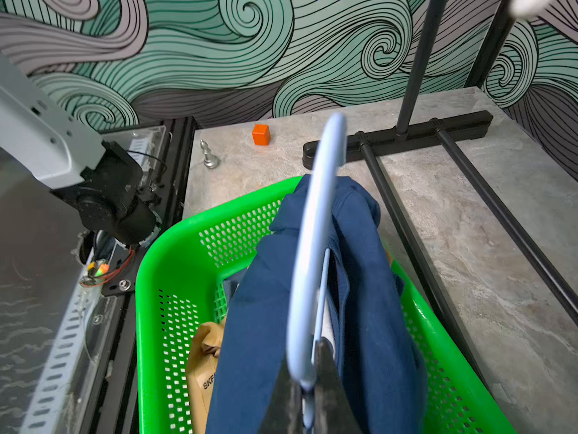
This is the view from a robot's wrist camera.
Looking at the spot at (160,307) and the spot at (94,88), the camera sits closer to the spot at (160,307).
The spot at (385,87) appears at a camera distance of 583 millimetres.
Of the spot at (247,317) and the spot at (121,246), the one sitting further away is the spot at (121,246).
